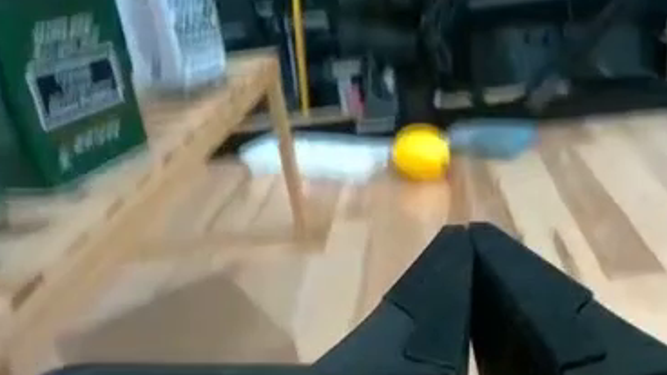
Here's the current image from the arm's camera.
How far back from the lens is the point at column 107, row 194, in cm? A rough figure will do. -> Depth: 23 centimetres.
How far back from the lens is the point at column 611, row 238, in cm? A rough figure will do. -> Depth: 46 centimetres.
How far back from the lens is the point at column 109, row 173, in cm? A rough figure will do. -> Depth: 25 centimetres.
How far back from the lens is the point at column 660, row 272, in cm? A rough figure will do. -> Depth: 40 centimetres.
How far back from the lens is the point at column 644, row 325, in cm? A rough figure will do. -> Depth: 36 centimetres.
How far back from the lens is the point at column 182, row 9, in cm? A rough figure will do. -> Depth: 36 centimetres.
